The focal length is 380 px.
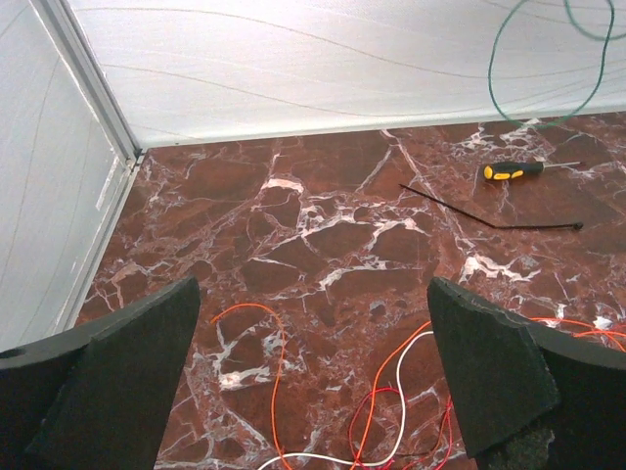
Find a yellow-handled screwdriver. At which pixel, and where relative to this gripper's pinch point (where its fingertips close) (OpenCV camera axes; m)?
(514, 170), offset (0.281, -0.108, 0.373)

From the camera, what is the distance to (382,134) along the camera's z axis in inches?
24.68

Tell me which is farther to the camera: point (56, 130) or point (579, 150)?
point (579, 150)

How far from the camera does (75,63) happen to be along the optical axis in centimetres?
54.2

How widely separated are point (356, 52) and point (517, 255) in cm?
36.6

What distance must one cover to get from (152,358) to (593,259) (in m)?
0.50

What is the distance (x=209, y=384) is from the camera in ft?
1.24

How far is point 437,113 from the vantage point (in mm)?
641

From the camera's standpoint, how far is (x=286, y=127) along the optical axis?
649 mm

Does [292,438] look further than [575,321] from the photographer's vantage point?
No

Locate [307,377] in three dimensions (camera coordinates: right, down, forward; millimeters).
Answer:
(-6, 138, 374)

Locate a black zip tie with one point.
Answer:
[493, 226]

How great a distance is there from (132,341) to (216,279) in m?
0.37

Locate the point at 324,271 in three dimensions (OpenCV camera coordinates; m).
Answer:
(0.012, 0.042, 0.456)

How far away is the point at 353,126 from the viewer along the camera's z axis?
0.64 metres

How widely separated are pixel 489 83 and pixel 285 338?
1.691 ft

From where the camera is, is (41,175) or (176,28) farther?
(176,28)

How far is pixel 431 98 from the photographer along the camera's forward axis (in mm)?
627

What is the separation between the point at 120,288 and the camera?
0.46m
